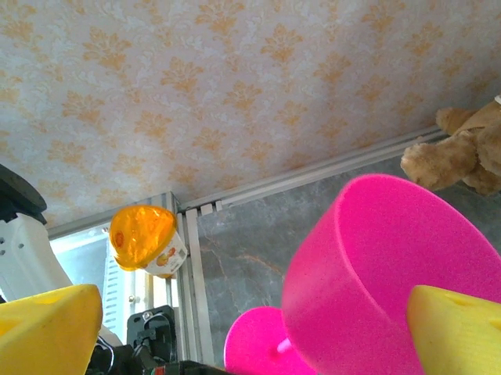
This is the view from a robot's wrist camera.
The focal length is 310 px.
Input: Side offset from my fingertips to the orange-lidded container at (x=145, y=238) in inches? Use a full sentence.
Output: The lateral move that lines the hand up with the orange-lidded container at (x=145, y=238) is 5.8 inches left.
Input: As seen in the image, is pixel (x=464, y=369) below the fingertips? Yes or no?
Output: Yes.
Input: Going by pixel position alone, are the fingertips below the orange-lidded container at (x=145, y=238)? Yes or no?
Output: Yes.
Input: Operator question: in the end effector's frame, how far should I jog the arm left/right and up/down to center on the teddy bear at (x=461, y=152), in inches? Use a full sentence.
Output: In the gripper's own frame, pointing the fingers straight at the teddy bear at (x=461, y=152) calls for a shift of 11.2 inches right and 2.7 inches down.
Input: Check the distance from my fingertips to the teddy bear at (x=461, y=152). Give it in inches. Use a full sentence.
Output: From the fingertips, the distance to the teddy bear at (x=461, y=152) comes to 17.1 inches.
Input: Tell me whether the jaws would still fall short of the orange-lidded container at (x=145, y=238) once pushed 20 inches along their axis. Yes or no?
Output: no
